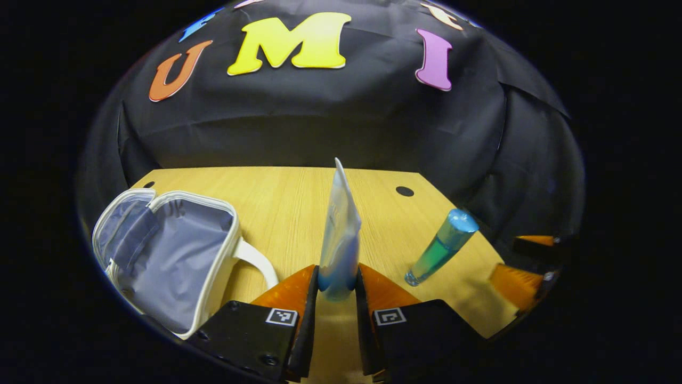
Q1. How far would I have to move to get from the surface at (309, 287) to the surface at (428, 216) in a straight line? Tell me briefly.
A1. The 3D distance between the surface at (309, 287) and the surface at (428, 216) comes to 34.3 centimetres.

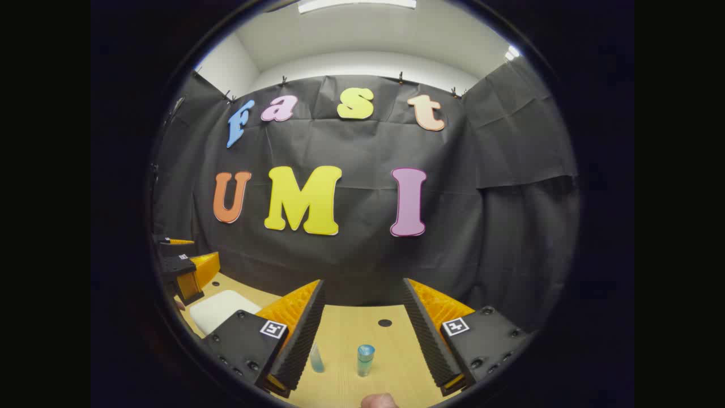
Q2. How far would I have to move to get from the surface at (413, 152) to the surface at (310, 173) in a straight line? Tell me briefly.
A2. The 3D distance between the surface at (413, 152) and the surface at (310, 173) comes to 47.4 centimetres.

